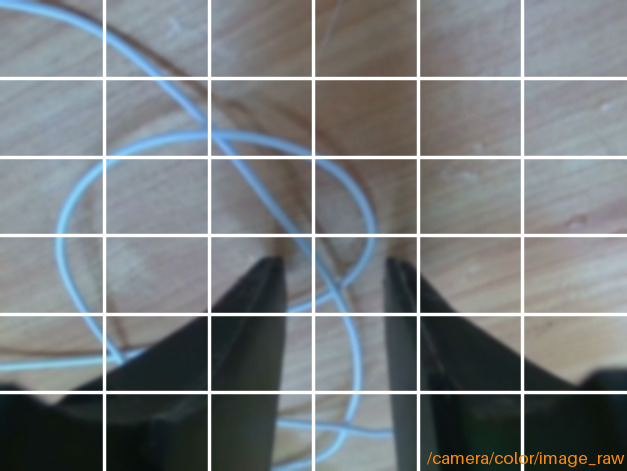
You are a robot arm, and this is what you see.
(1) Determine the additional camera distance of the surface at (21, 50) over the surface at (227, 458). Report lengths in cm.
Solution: 4.9 cm.
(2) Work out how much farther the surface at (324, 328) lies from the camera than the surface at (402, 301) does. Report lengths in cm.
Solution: 5.7 cm.
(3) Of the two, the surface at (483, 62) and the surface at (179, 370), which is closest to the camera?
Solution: The surface at (179, 370).
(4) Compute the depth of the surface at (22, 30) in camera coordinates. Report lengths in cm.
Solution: 12.2 cm.
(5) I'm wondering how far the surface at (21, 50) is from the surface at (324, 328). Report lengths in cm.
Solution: 9.6 cm.
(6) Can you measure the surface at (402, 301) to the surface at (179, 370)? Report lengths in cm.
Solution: 4.4 cm.
